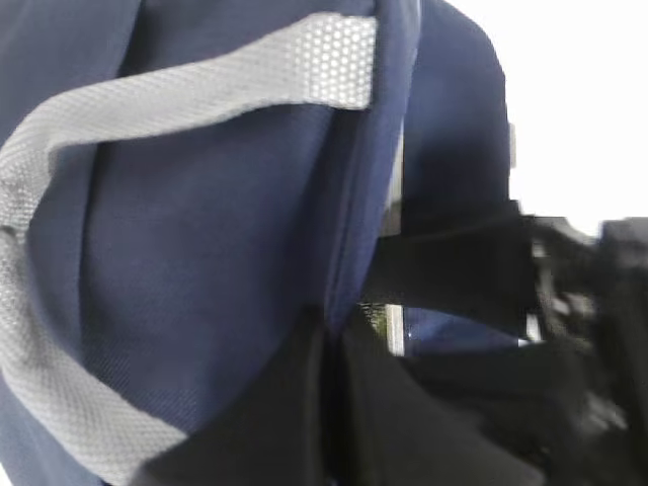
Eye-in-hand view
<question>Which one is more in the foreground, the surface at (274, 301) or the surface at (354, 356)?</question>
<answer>The surface at (354, 356)</answer>
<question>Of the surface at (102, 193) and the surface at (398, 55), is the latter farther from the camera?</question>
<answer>No</answer>
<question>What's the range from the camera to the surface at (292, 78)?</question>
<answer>Approximately 11.3 cm</answer>
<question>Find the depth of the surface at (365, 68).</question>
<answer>Approximately 11.2 cm</answer>
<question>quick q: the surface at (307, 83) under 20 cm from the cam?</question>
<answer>Yes</answer>
